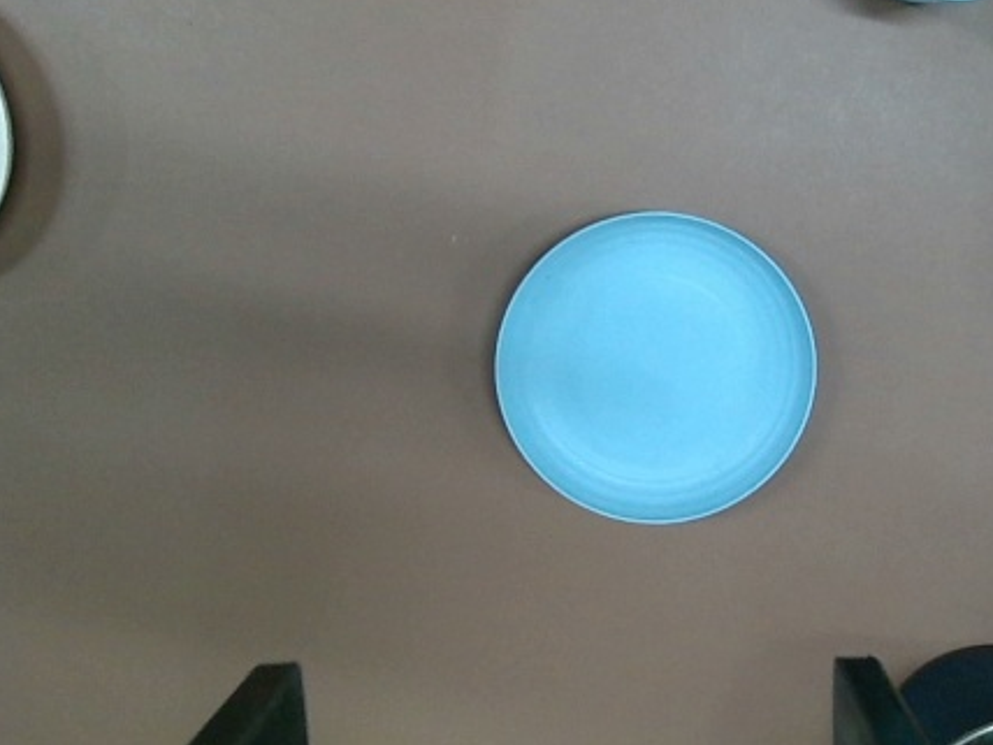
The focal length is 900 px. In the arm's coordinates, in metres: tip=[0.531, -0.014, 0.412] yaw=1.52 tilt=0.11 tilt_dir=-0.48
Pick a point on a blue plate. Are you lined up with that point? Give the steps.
Blue plate: at (655, 367)
Spot straight below the gripper: (638, 297)
Gap right in the image ≈ 0.010 m
Gap up in the image ≈ -0.046 m
Image right, in the arm's axes = (cos(yaw), sin(yaw)) = (cos(1.52), sin(1.52)) = (0.051, 0.999)
Image up, in the arm's axes = (-sin(yaw), cos(yaw)) = (-0.999, 0.051)
Move = gap right * image right + gap up * image up = 0.010 * (0.051, 0.999) + (-0.046) * (-0.999, 0.051) = (0.046, 0.008) m
Target = tip + move = (0.531, -0.014) + (0.046, 0.008) = (0.577, -0.006) m
Length of the move = sqrt(0.046^2 + 0.008^2) = 0.047 m
Lined up (within 0.02 m)? 0.047 >= 0.02, so no
